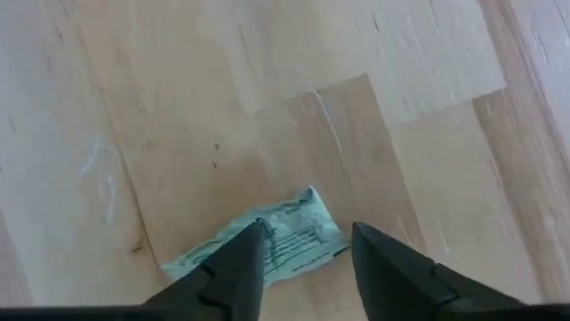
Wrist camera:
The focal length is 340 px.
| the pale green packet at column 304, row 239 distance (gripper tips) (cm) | 0.4 |
